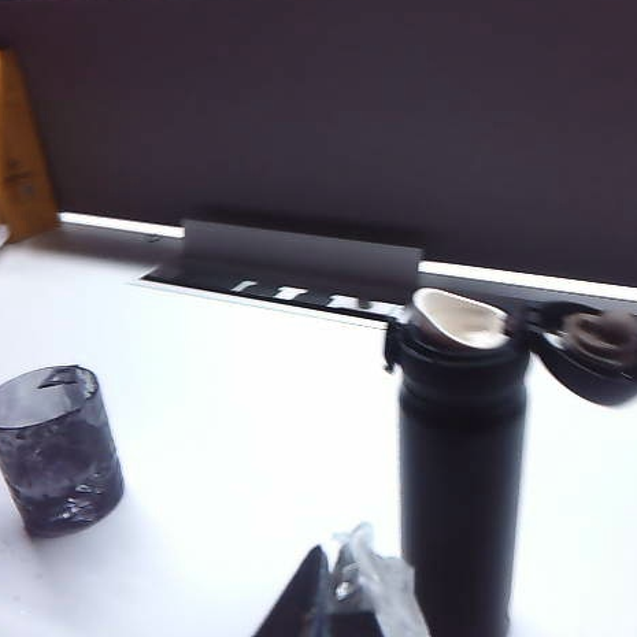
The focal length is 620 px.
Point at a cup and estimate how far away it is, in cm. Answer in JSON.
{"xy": [51, 448], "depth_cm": 41.5}
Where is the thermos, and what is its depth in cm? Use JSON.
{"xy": [462, 473], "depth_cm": 28.1}
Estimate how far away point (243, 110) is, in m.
0.79
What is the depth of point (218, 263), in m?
0.86
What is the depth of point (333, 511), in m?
0.46
